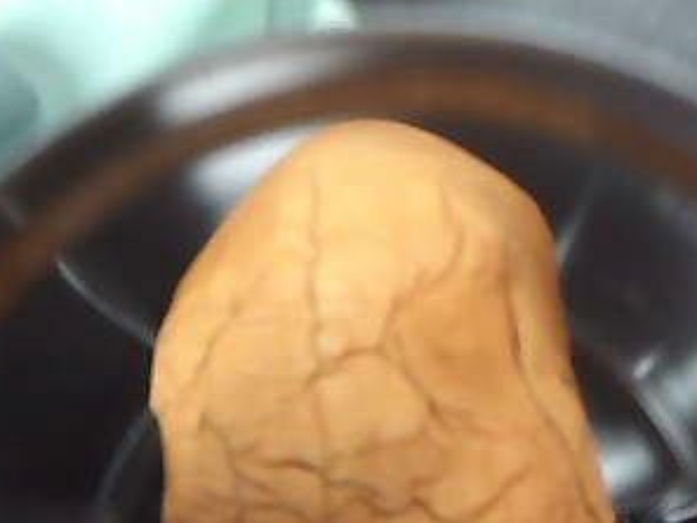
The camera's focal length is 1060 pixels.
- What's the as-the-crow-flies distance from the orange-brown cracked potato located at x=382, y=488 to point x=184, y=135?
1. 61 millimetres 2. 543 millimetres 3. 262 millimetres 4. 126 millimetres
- 1
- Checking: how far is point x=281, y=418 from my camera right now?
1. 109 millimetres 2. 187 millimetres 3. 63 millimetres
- 1
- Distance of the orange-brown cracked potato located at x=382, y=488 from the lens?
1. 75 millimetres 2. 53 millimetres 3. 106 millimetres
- 3
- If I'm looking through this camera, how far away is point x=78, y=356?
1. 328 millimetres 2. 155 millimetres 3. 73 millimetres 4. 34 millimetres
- 2
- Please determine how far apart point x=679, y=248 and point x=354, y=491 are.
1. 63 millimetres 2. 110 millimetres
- 1
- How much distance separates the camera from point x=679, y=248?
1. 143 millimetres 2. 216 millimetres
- 1
